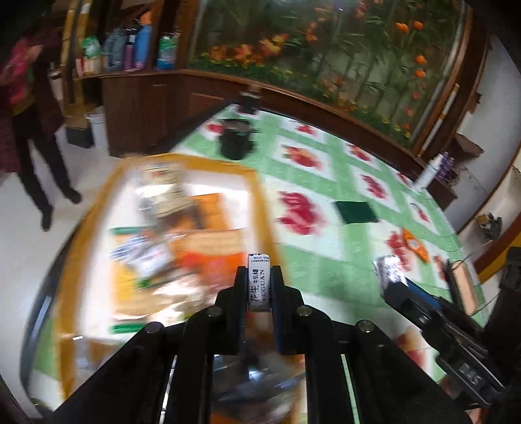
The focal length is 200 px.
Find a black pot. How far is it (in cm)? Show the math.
Pixel: (236, 143)
Edge pixels: (219, 136), (252, 141)
Size in the image = √((252 − 219)² + (141 − 136)²) = 33 px
Real size ≈ 5.9 cm
Distance from the camera = focal length × real size ÷ size in the image = 200 × 5.9 ÷ 33 = 35.8 cm
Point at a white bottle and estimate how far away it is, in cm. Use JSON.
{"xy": [422, 184], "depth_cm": 55.6}
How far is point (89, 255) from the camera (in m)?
0.146
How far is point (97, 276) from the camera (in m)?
0.146
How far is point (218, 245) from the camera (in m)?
0.176
